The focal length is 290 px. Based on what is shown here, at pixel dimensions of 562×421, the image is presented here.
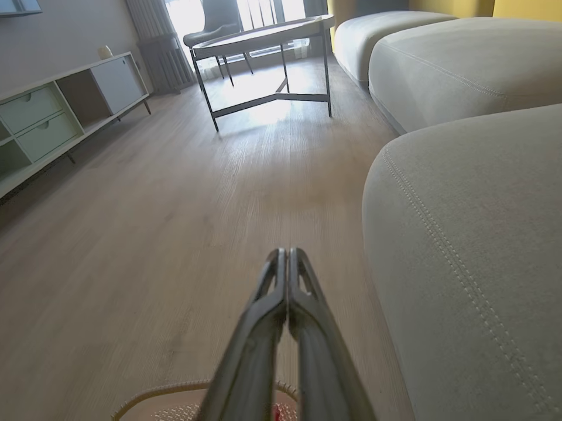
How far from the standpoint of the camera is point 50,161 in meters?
1.475

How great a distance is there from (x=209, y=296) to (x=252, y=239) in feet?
0.687

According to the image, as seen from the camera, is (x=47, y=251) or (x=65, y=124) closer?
(x=47, y=251)

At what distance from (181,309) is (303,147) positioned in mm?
838

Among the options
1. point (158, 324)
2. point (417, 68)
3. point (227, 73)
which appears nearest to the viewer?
point (158, 324)

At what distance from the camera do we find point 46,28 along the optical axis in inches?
81.67

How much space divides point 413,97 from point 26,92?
1.754 meters

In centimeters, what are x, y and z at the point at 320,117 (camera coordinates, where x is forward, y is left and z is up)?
(149.8, -20.7, 48.5)

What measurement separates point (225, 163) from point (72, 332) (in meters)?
0.839

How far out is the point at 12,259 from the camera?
1082 millimetres

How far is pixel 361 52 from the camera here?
150.6 centimetres

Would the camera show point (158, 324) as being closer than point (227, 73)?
Yes

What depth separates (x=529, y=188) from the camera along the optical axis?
270mm

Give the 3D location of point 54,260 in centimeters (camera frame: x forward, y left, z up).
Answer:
(100.8, 79.5, -17.6)

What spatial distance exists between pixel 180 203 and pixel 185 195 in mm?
52

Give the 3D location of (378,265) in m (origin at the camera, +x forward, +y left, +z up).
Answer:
(0.477, -0.162, -0.091)

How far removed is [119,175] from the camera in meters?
1.497

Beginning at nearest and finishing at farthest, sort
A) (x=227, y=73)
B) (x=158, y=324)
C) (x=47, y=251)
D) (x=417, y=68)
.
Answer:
(x=158, y=324) < (x=417, y=68) < (x=47, y=251) < (x=227, y=73)

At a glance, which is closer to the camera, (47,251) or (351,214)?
(351,214)

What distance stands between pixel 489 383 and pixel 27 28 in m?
2.928

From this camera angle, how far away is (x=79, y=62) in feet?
7.557

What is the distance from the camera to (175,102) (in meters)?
2.636

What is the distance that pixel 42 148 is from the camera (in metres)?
1.458
